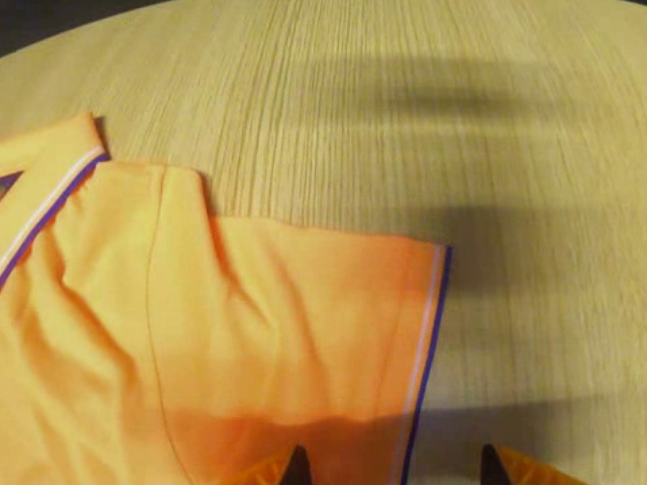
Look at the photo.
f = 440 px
the depth at the spot at (401,106)? -> 20.1 cm
Distance between the spot at (534,396) and the spot at (241,408) please -> 10.8 cm
Next: depth of the spot at (558,199) minus depth of the spot at (534,396). -> 3.3 cm
Please report how much more distance separates the camera from the spot at (241,27) than from the spot at (241,408). -> 10.2 cm
